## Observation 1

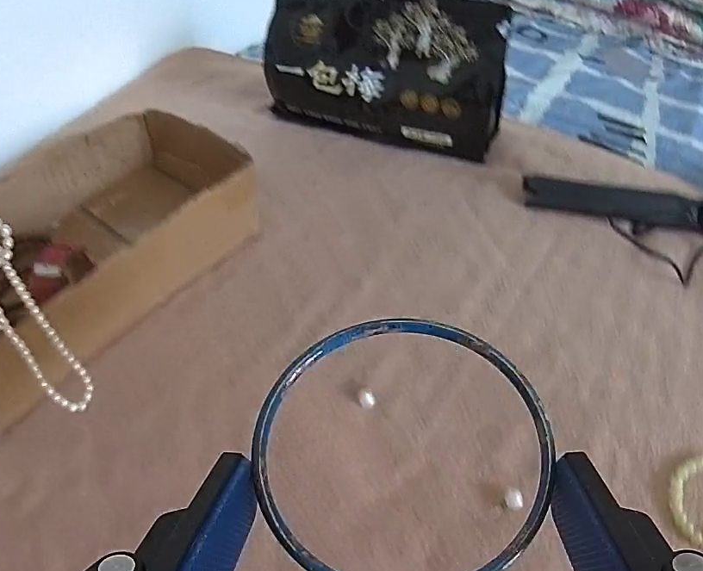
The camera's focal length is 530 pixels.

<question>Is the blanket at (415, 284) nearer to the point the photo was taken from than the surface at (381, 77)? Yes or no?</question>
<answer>yes</answer>
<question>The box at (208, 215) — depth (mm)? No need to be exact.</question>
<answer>342 mm</answer>
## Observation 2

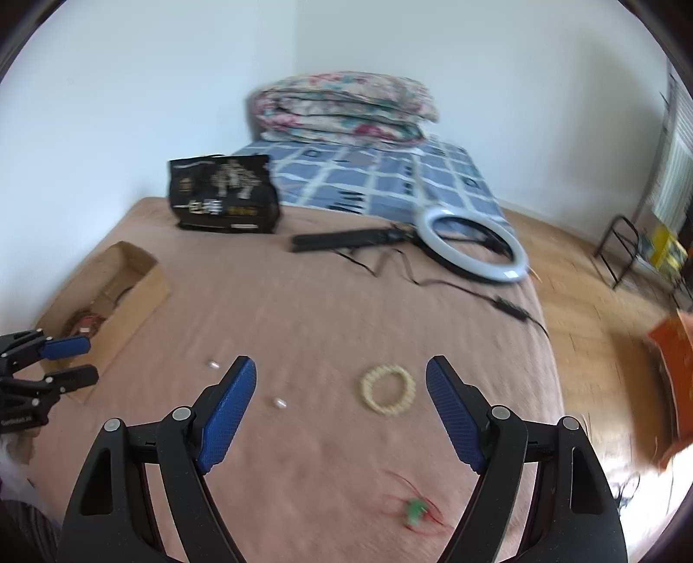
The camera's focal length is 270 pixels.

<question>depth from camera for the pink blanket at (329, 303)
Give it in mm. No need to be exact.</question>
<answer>376 mm</answer>
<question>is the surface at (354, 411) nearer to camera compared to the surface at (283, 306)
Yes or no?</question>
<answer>yes</answer>
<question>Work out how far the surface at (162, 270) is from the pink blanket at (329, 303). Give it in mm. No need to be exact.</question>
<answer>262 mm</answer>
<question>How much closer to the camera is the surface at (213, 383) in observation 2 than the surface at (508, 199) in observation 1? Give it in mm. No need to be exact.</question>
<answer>161 mm</answer>
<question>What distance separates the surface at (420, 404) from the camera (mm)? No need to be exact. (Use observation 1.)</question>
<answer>289 mm</answer>
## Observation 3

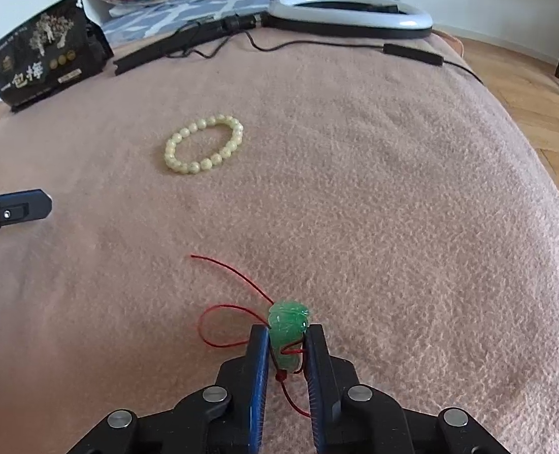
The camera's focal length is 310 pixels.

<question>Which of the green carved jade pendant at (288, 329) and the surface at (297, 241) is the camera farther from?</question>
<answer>the surface at (297, 241)</answer>
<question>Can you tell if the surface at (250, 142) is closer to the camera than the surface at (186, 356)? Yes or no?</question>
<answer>no</answer>
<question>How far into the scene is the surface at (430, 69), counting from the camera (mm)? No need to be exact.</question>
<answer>273 mm</answer>
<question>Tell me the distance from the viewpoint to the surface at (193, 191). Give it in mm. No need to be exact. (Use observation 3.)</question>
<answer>190 mm</answer>
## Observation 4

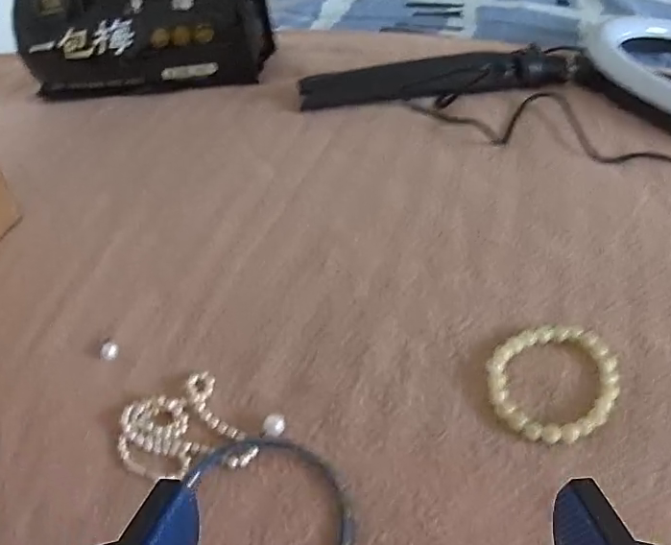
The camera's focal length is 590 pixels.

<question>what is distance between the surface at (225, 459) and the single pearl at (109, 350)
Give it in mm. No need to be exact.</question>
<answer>89 mm</answer>
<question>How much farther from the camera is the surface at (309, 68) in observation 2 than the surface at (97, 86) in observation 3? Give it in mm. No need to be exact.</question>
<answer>766 mm</answer>
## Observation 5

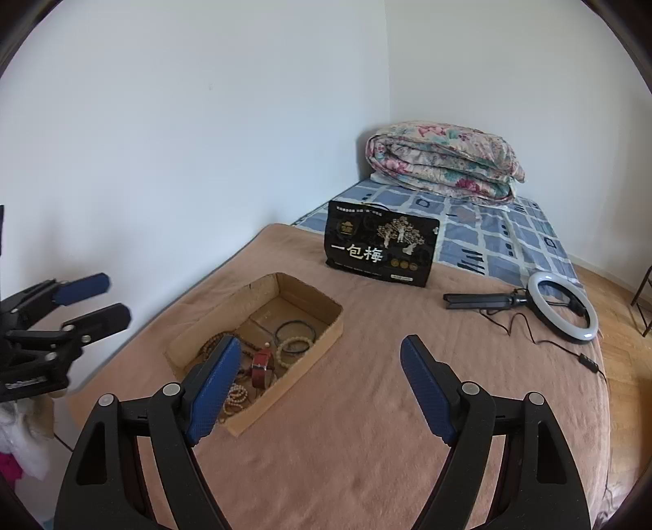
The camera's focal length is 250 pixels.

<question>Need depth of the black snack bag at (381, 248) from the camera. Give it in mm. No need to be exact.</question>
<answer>511 mm</answer>
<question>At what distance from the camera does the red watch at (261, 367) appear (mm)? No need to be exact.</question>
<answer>310 mm</answer>
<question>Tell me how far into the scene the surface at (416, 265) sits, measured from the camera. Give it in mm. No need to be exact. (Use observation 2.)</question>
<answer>445 mm</answer>
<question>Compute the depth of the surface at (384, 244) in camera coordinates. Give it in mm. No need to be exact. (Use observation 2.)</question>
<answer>480 mm</answer>
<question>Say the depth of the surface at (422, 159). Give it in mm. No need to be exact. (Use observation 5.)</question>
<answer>976 mm</answer>
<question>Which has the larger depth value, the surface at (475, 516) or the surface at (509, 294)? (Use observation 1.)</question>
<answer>the surface at (509, 294)</answer>
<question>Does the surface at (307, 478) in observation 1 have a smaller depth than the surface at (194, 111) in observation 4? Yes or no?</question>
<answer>yes</answer>
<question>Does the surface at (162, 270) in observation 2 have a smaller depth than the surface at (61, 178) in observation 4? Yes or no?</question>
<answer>yes</answer>
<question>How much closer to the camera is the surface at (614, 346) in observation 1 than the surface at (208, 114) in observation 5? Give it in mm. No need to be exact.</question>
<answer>123 mm</answer>
